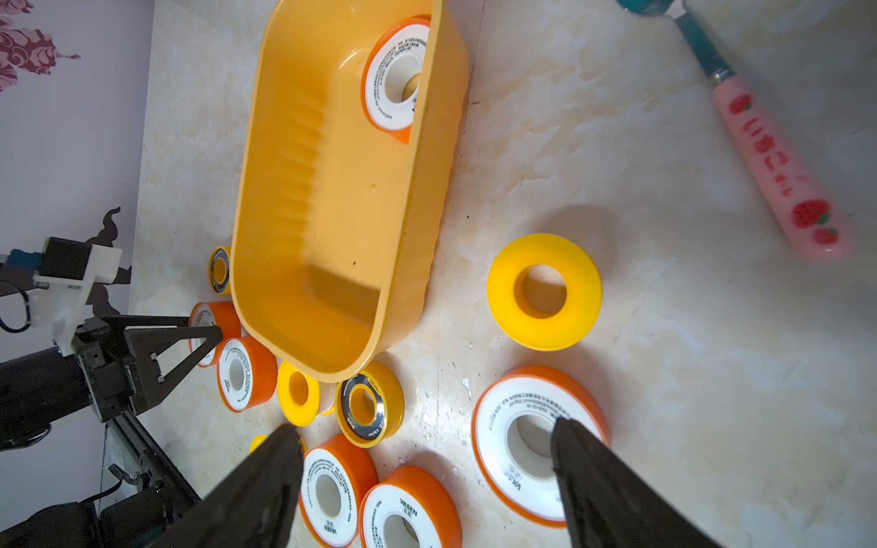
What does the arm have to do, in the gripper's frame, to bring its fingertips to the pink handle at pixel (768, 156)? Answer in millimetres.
Right 144 millimetres, then up 68 millimetres, then forward 75 millimetres
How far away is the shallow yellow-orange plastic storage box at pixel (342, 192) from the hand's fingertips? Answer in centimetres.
23.3 centimetres
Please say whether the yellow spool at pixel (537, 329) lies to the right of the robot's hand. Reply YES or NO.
YES
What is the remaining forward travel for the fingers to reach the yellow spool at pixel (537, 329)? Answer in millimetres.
71 millimetres
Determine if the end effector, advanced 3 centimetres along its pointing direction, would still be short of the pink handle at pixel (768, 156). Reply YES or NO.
YES
